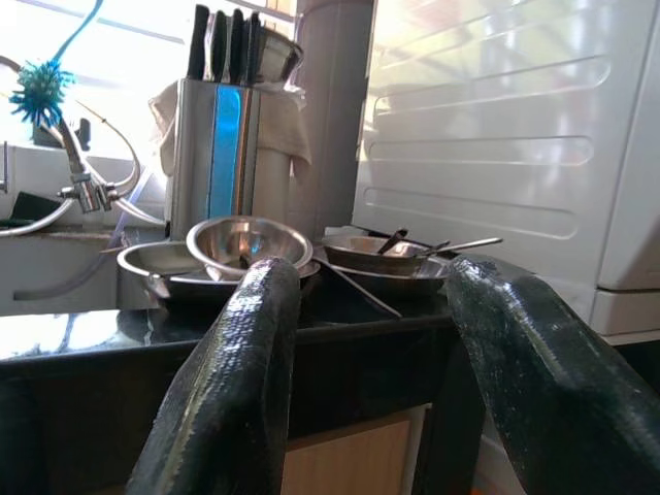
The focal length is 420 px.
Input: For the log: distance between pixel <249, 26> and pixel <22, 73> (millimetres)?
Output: Just about 292 mm.
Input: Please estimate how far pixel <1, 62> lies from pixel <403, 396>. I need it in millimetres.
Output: Looks like 673 mm.
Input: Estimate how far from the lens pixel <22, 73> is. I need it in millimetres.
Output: Maybe 516 mm.
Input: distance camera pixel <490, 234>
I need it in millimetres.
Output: Approximately 557 mm.
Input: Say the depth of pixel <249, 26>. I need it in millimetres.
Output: It's 576 mm away.
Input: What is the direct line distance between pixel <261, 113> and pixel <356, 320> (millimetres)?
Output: About 458 mm, straight-line.
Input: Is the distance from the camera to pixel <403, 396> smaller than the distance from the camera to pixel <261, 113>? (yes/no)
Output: Yes.
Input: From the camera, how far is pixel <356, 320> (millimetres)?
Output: 383 mm or so.
